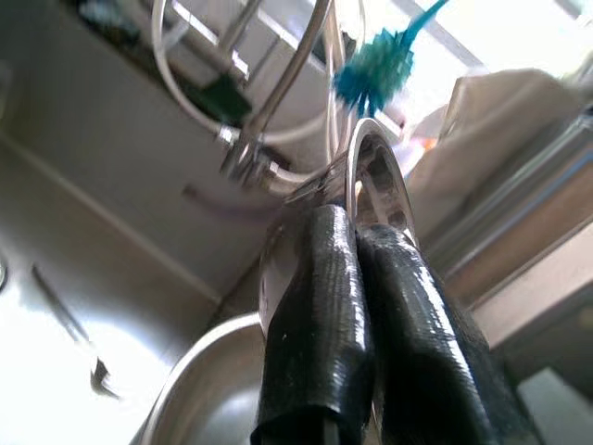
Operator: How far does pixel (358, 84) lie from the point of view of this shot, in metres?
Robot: 0.347
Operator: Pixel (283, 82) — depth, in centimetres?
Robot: 35.0
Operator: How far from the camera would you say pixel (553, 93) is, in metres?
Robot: 0.318
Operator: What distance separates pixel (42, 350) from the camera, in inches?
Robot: 15.4
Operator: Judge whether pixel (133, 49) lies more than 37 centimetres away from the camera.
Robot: yep
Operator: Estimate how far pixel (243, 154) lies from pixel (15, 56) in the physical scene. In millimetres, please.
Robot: 393
